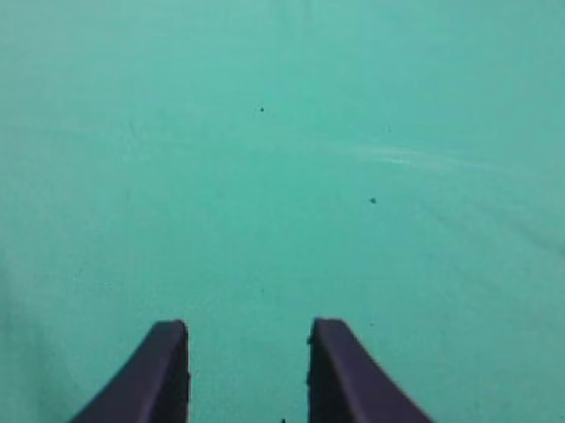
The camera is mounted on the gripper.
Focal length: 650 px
How far off is the point at <17, 173> from whoever took this picture in mm? Use a full sentence.
The camera's distance to the point at <17, 173> comes out to 345 millimeters.
How far is the point at <462, 155> from where the picture was taken in mm? Use a full sentence.
The point at <462, 155> appears at a camera distance of 401 millimeters.
distance from camera to the point at <499, 313> in mm? Use a full sentence.
The point at <499, 313> lies at roughly 311 millimeters from the camera.
How far off is the point at <214, 182> from whoever took this picture in mm? Use a full sentence.
From the lens, the point at <214, 182> is about 357 millimeters away.
Is it the case that the point at <561, 253> is closer to the camera than the point at <435, 385>? Reply YES or NO.
NO
Estimate the camera's range to the point at <216, 173>. Measure in mm. Use a full sentence.
The picture puts the point at <216, 173> at a depth of 363 millimeters.
how far apart the point at <435, 385> and the point at <561, 253>
Measure in mm. Use a full sentence.
The straight-line distance between the point at <435, 385> and the point at <561, 253> is 117 millimeters.
